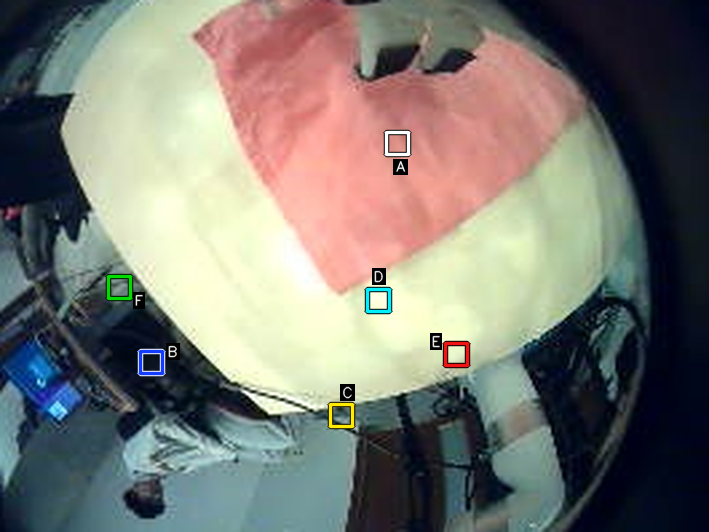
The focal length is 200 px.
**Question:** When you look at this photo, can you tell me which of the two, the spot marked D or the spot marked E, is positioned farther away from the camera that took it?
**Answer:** The spot marked E.

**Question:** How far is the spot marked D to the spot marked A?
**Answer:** 0.145 m.

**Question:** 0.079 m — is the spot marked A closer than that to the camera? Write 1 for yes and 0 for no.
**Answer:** 0

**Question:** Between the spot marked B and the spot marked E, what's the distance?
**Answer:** 2.112 m.

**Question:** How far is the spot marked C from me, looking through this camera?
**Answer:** 1.454 m.

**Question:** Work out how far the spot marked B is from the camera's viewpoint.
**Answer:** 0.991 m.

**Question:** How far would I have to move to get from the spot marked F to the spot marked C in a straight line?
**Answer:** 2.391 m.

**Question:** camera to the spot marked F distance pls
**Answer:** 0.967 m.

